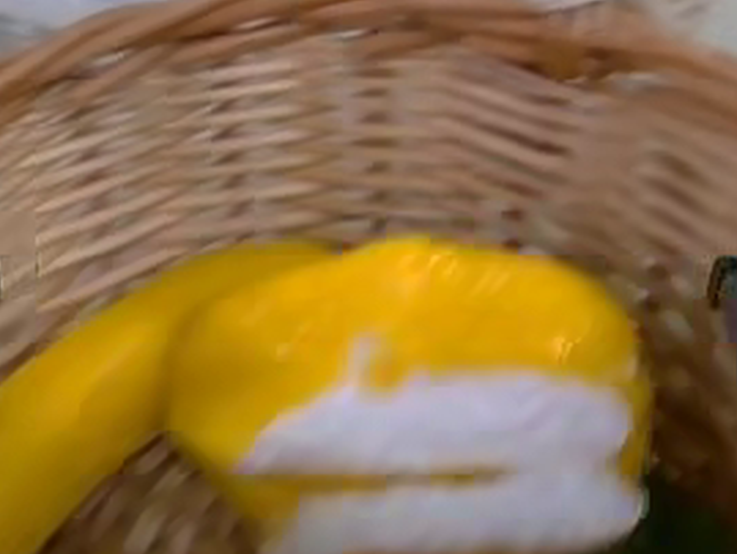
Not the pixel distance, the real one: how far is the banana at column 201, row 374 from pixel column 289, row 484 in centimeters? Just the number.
2.8
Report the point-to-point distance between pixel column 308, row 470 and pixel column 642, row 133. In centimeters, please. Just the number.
8.7
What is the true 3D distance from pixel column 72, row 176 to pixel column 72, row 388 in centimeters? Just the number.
4.5
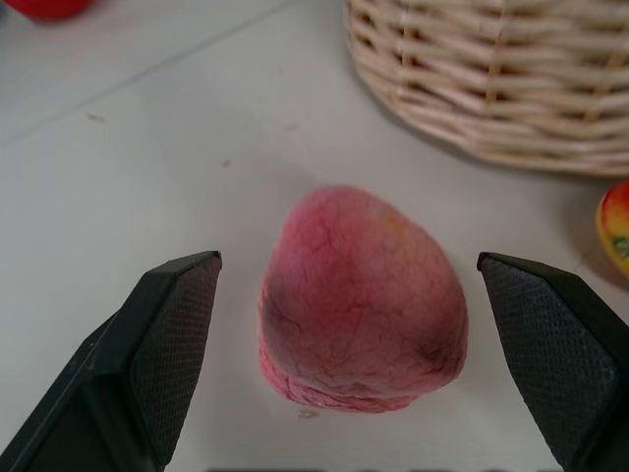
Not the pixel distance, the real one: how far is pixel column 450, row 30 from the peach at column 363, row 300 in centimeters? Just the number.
9.5
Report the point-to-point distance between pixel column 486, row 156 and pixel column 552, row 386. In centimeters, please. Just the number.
9.9
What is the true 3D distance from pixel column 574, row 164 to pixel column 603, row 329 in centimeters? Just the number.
9.7
